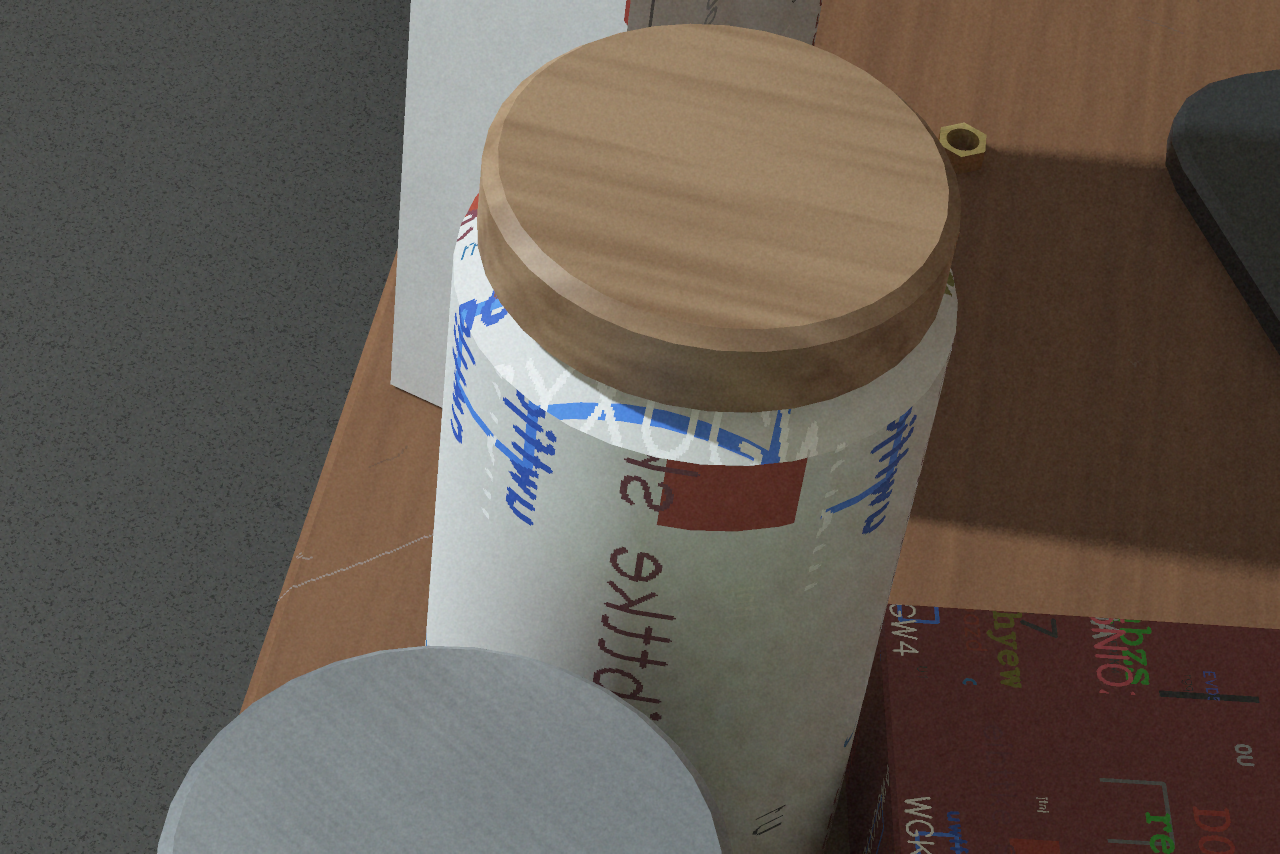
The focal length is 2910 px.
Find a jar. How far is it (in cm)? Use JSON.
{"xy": [697, 395], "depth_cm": 36.7}
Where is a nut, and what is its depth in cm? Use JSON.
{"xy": [965, 141], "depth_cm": 60.7}
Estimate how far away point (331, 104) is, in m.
1.53
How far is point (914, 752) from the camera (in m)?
0.45
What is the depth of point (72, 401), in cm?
137.0
